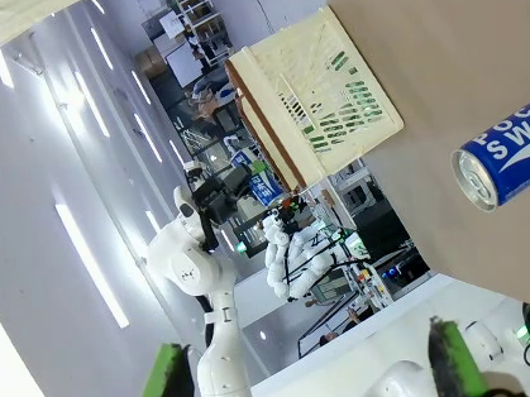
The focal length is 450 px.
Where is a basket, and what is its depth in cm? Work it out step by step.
Position in the image: (316, 108)
Opposite edges: (272, 36), (348, 163)
Span in pixels = sqrt((348 - 272)^2 + (163 - 36)^2) = 148 px
Physical span: about 24.9 cm
Distance from the camera = focal length * physical span / span in pixels = 450 * 24.9 / 148 = 75.7 cm
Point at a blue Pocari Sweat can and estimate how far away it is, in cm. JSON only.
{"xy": [526, 143], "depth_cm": 29.6}
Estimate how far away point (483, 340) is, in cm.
91.1
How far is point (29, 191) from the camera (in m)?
2.842
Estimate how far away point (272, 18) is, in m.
4.362
